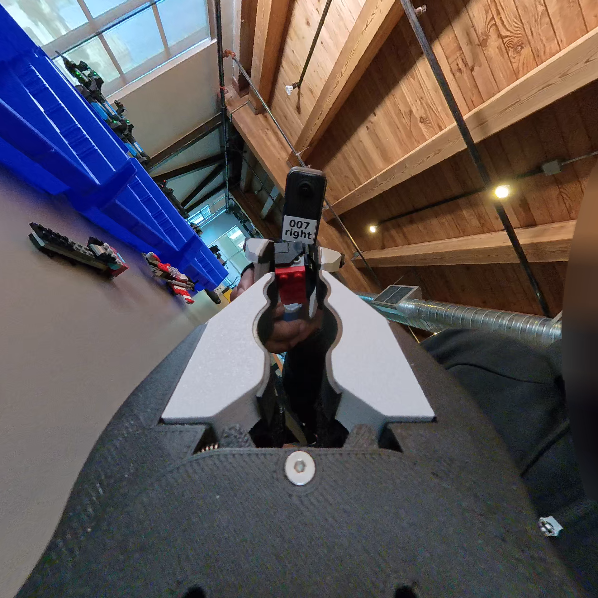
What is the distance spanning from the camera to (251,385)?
0.234 ft

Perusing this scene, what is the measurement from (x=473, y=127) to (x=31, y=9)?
392.8cm

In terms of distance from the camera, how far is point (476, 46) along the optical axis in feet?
6.288

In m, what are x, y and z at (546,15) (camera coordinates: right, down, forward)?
(1.547, -1.770, 1.566)

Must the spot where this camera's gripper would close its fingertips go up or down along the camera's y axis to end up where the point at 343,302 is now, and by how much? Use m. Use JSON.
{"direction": "down", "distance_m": 0.018}

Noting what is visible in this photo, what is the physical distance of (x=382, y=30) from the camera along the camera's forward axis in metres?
2.175

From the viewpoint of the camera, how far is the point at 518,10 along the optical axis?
1.643m

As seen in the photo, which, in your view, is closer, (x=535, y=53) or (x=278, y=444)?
(x=278, y=444)

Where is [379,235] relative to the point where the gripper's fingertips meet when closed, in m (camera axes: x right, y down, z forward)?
(1.463, -1.126, 4.390)

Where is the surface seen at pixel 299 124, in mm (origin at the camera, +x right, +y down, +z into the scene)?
(8, -3012, 4329)

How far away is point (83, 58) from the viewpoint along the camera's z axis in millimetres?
2783

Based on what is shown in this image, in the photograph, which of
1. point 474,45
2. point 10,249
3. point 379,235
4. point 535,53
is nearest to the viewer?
point 10,249

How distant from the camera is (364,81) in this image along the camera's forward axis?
2855 mm

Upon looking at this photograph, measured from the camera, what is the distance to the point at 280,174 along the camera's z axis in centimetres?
492.9

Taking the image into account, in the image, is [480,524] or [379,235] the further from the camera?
[379,235]

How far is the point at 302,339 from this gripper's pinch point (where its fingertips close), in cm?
14.1

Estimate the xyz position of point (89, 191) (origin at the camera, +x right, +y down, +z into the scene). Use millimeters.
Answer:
(-271, -139, 325)

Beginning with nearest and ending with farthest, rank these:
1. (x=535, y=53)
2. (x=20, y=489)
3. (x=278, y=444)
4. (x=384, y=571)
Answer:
(x=384, y=571), (x=20, y=489), (x=278, y=444), (x=535, y=53)

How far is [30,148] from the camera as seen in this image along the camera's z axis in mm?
256

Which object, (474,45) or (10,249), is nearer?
(10,249)

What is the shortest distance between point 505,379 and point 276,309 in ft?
0.892

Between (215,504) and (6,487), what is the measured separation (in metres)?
0.112

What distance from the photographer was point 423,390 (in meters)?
0.070

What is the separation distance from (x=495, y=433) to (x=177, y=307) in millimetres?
471

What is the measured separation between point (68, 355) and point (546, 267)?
11.658 ft

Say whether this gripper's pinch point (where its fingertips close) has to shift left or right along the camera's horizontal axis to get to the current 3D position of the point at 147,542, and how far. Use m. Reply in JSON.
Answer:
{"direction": "left", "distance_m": 0.025}

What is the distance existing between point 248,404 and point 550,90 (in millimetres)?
2525
